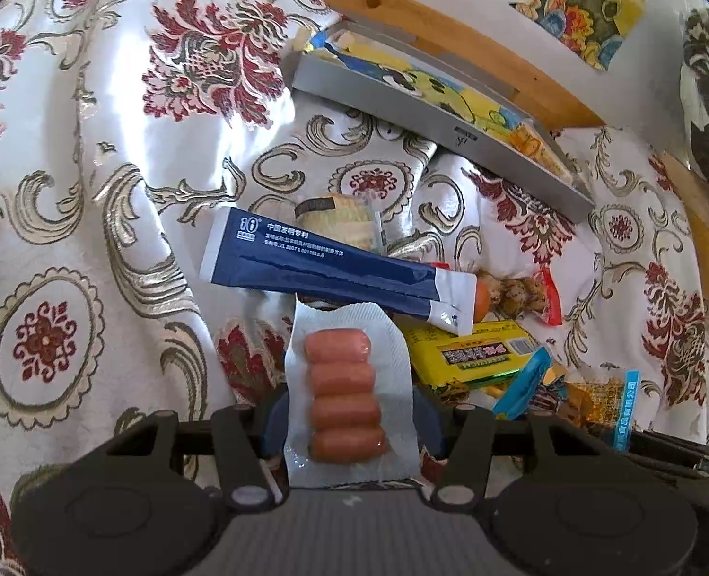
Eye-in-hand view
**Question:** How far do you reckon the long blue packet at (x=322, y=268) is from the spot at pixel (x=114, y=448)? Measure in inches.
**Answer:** Estimated: 5.8 inches.

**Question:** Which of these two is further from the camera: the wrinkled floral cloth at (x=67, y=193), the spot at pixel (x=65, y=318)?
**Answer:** Farther: the wrinkled floral cloth at (x=67, y=193)

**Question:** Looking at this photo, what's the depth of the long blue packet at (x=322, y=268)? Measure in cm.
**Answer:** It's roughly 19.7 centimeters from the lens.

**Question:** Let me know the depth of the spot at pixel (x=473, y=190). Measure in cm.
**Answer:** Around 29.4 centimeters.

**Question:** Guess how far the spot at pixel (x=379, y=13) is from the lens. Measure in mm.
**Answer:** Maybe 395 millimeters.

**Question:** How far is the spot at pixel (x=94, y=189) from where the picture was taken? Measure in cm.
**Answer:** Its depth is about 13.3 centimeters.

